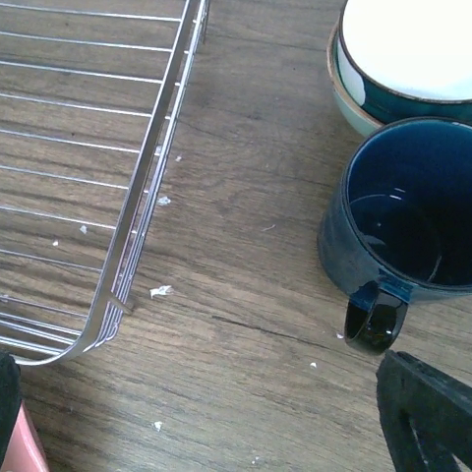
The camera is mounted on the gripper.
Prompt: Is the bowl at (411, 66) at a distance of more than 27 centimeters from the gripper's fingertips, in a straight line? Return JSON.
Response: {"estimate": false}

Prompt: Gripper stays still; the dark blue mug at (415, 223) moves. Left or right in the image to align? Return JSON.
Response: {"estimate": "left"}

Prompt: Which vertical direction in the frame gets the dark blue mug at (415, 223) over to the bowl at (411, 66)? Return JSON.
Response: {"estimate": "up"}

